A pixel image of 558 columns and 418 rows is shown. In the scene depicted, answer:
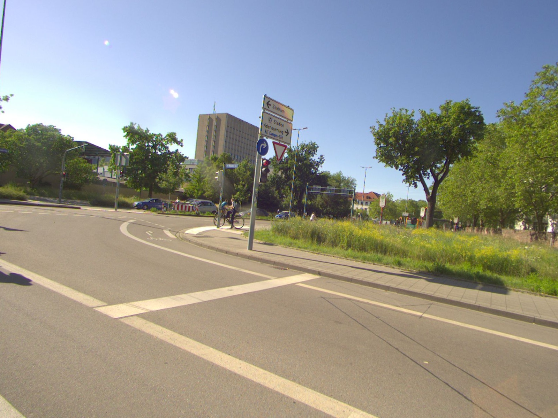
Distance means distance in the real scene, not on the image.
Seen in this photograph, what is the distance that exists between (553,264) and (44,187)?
57.7 m

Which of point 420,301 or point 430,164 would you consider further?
point 430,164

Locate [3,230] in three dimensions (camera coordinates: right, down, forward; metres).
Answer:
(-8.21, 0.63, 10.52)

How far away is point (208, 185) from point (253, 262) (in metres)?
62.8

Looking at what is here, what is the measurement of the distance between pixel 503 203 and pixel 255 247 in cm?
4180

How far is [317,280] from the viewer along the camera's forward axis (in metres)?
8.69

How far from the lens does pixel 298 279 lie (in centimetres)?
869

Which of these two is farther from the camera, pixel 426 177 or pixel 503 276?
pixel 426 177

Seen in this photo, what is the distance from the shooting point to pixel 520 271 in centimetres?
1095

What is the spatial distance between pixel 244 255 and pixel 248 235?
5.30 m

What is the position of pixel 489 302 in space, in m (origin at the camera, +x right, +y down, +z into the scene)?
(4.96, 2.11, 7.89)

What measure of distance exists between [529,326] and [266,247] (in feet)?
28.6

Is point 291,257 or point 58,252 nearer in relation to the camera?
point 58,252

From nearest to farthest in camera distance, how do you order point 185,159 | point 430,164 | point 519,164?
point 430,164, point 519,164, point 185,159

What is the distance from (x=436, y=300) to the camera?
7906 millimetres

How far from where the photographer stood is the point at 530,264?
1110 centimetres

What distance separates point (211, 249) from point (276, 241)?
3271 mm

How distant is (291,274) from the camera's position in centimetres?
920

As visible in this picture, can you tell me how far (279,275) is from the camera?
8.87 meters

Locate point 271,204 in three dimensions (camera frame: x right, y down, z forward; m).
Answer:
(-1.75, -0.99, 79.40)

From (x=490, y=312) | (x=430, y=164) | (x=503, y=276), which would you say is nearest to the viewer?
(x=490, y=312)

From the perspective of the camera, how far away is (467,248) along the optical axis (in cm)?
1207

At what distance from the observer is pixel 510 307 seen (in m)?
7.64
